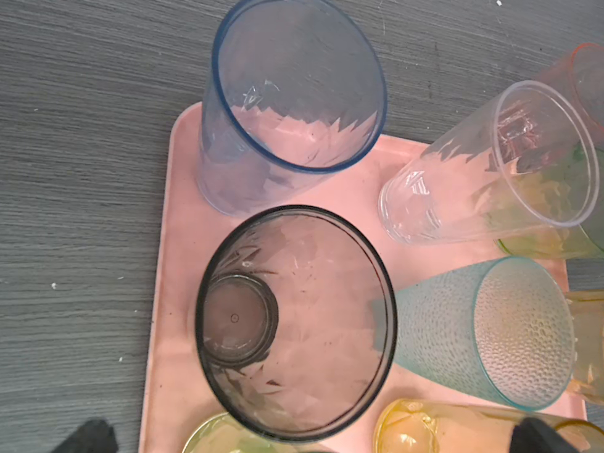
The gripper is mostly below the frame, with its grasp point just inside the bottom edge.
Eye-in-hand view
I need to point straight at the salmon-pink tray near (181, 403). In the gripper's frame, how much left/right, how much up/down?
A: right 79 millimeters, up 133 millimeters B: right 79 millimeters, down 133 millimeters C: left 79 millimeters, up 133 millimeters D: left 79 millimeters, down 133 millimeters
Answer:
D
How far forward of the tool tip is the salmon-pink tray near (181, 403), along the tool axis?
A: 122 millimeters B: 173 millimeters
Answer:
A
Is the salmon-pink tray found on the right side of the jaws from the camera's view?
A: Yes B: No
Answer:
B
